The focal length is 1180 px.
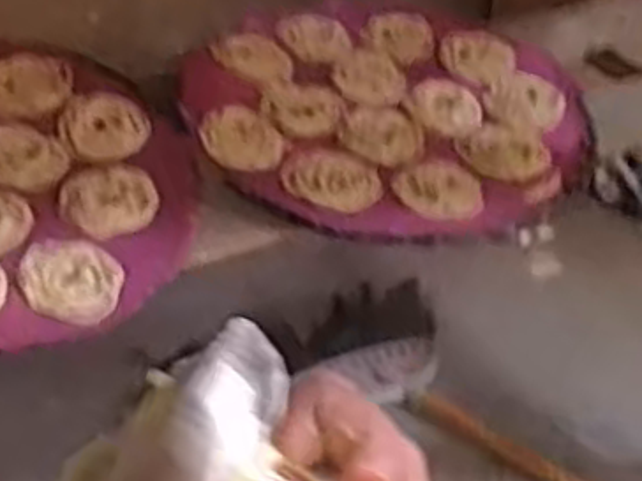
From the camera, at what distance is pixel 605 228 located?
1.607m

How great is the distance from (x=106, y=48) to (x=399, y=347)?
1.533 feet

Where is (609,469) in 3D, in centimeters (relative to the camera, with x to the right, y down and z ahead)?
(29.9, 23.8, 122.0)

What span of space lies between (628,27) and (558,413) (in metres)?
0.427

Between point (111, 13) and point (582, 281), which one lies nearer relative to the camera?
point (111, 13)

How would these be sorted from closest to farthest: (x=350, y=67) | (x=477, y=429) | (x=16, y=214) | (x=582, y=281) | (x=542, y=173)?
(x=16, y=214) → (x=542, y=173) → (x=350, y=67) → (x=477, y=429) → (x=582, y=281)

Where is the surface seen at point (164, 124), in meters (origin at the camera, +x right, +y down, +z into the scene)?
(-0.129, -0.096, 0.980)

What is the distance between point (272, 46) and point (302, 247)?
0.390 meters

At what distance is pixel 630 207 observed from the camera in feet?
5.417

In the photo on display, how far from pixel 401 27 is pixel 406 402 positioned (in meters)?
0.397

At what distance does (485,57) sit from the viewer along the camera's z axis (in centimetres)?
112.7

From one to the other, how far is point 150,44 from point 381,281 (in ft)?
1.381

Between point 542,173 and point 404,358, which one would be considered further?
point 404,358

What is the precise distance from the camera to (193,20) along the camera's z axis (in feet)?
4.257

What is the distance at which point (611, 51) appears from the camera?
1248mm

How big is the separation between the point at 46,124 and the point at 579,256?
814 millimetres

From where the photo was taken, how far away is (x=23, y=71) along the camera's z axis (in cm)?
101.0

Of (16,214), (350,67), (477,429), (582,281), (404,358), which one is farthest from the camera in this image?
(582,281)

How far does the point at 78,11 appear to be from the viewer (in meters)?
1.238

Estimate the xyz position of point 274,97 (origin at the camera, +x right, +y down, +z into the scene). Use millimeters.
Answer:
(-41, -125, 1033)

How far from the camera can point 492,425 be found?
4.129ft

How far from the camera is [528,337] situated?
1382 mm

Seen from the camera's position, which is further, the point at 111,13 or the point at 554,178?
the point at 111,13
